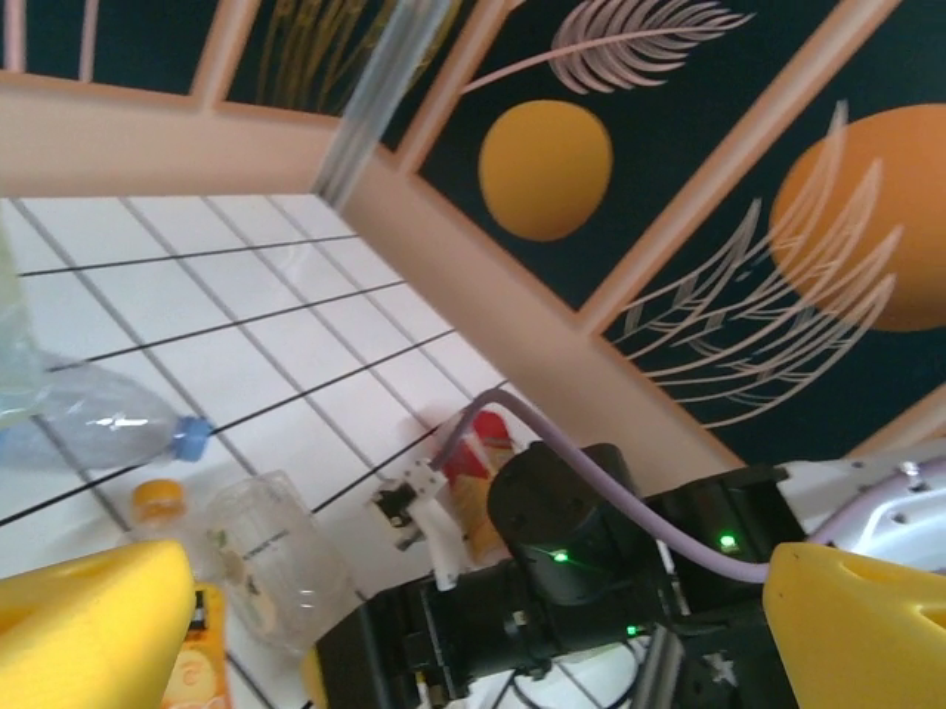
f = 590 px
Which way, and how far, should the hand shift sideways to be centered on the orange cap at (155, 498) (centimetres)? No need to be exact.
left by 20 centimetres
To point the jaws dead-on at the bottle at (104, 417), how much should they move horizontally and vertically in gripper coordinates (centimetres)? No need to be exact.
left by 26 centimetres, down by 14 centimetres
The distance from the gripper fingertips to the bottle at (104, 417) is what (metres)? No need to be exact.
0.40 metres
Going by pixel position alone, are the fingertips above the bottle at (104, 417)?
no
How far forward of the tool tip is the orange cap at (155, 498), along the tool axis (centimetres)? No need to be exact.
21 centimetres
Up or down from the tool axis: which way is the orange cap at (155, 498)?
down
